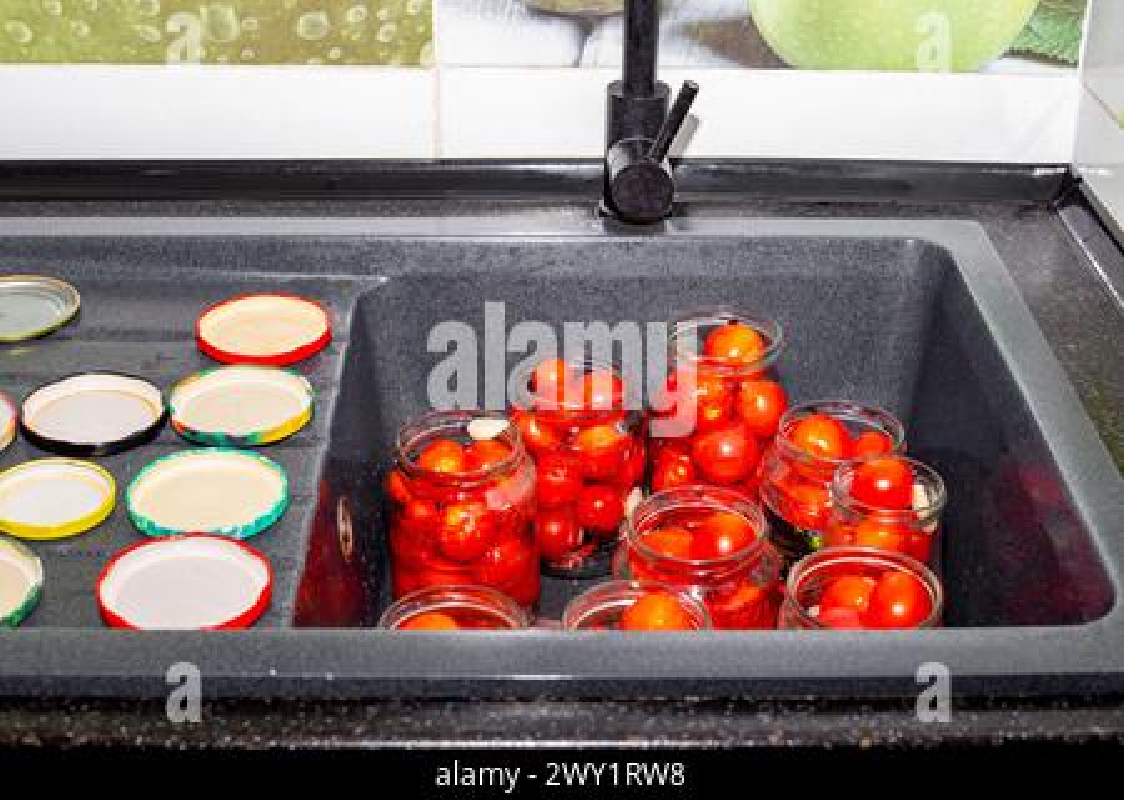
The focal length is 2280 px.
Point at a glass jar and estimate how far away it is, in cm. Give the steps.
Location: (580, 461)
Opposite edges: (575, 363), (585, 576)
Size in the image = √((585 - 575)² + (576 - 363)²) = 213 px
True size ≈ 14.2 cm
Distance from the camera = focal length × true size / size in the image = 2280 × 14.2 / 213 = 152.0 cm
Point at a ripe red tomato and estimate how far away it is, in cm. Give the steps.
Location: (725, 456)
Opposite edges: (693, 458), (758, 451)
Size in the image = √((758 - 693)² + (458 - 451)²) = 65 px
True size ≈ 4.3 cm
Distance from the camera = focal length × true size / size in the image = 2280 × 4.3 / 65 = 150.8 cm
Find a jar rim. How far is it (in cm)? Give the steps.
Location: (867, 561)
Opposite edges: (790, 573), (940, 581)
Size in the image = √((940 - 790)² + (581 - 573)²) = 150 px
True size ≈ 8.8 cm
Distance from the camera = focal length × true size / size in the image = 2280 × 8.8 / 150 = 133.8 cm
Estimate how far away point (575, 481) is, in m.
1.526
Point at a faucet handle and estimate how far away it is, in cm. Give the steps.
Location: (673, 121)
Opposite edges: (655, 161), (693, 81)
Size in the image = √((693 - 655)² + (161 - 81)²) = 89 px
True size ≈ 5.8 cm
Distance from the camera = focal length × true size / size in the image = 2280 × 5.8 / 89 = 148.6 cm
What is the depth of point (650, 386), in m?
1.574
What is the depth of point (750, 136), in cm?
162.8
